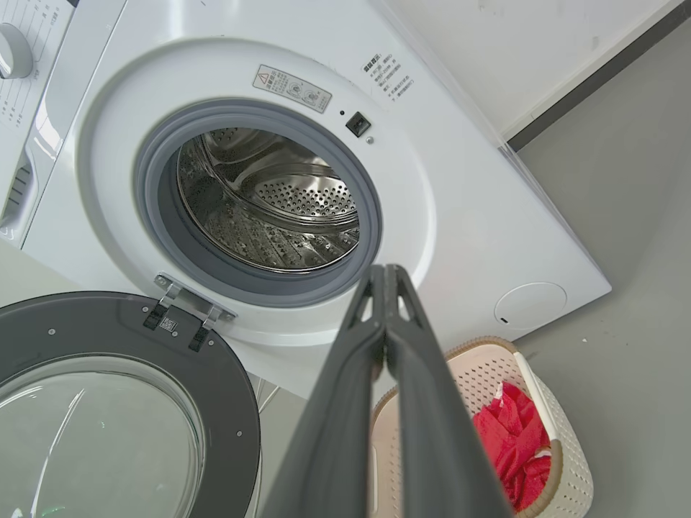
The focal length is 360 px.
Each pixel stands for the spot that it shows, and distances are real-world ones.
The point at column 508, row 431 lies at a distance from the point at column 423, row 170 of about 36.9cm.
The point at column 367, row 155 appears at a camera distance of 44.1cm.
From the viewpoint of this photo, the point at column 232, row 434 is 58.4cm away.
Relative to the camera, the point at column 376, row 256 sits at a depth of 54.2cm.
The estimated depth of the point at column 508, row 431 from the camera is 46.7cm.
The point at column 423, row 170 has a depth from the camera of 42.7cm.
